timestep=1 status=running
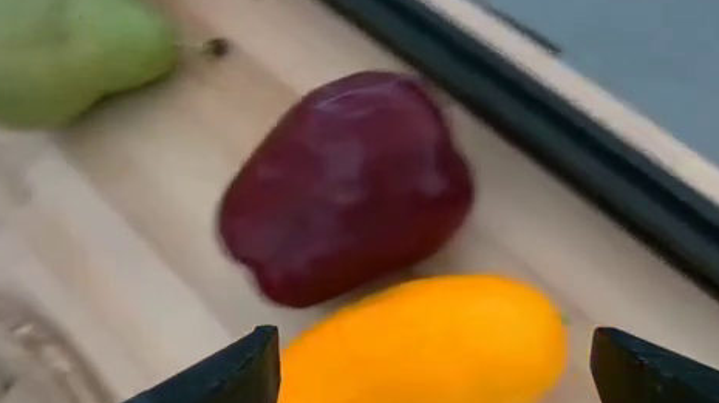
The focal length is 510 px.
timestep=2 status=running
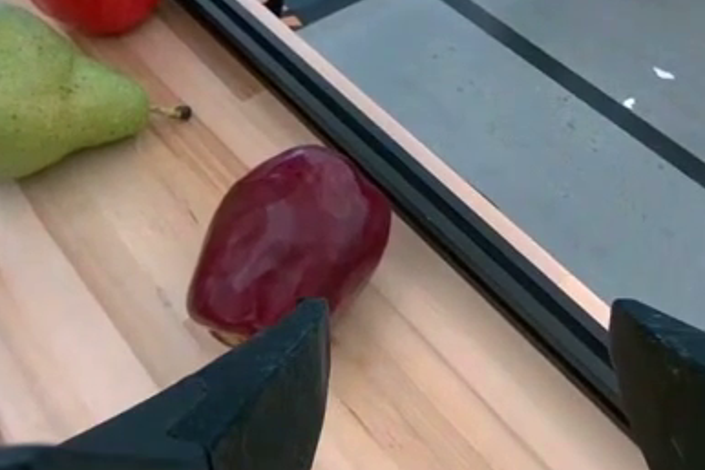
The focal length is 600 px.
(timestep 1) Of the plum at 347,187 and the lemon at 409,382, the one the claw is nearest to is the lemon.
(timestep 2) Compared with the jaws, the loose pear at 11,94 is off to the left.
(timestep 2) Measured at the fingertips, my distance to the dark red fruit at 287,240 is 12.2 cm.
